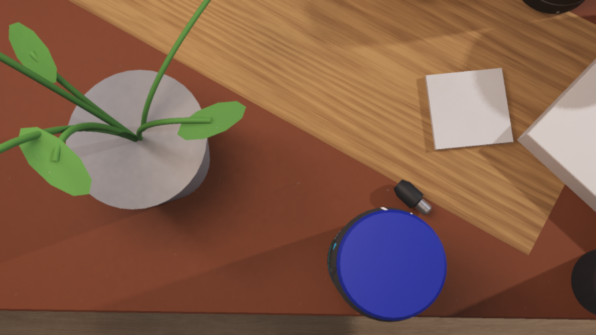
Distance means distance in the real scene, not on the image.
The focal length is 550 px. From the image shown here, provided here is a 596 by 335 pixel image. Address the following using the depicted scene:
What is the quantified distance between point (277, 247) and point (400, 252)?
0.178 metres

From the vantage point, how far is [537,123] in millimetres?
490

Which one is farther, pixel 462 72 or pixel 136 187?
pixel 462 72

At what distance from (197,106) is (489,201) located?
277 millimetres

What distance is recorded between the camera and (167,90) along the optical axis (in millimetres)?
430

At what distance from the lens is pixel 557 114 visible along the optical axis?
1.610 feet

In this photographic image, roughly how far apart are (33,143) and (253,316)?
3.620 ft

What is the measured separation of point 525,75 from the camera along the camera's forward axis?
20.64 inches

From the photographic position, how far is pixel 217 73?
53.4cm

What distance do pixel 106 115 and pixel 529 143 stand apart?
1.187 feet

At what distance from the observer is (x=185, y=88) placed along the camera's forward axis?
43.0 cm

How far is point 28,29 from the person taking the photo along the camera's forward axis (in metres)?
0.320

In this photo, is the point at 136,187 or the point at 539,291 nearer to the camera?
the point at 136,187

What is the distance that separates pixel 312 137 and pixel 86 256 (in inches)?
9.30

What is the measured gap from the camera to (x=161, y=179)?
0.419 m

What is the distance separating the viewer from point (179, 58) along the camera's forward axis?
21.16 inches

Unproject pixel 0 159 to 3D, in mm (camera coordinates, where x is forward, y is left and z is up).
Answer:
(527, 284, 8)

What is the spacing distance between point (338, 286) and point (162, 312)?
208 mm

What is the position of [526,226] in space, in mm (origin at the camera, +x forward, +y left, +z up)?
(502, -208, -54)

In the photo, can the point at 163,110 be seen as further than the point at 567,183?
No

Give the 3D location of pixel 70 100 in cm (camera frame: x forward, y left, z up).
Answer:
(32.7, 13.5, 4.0)
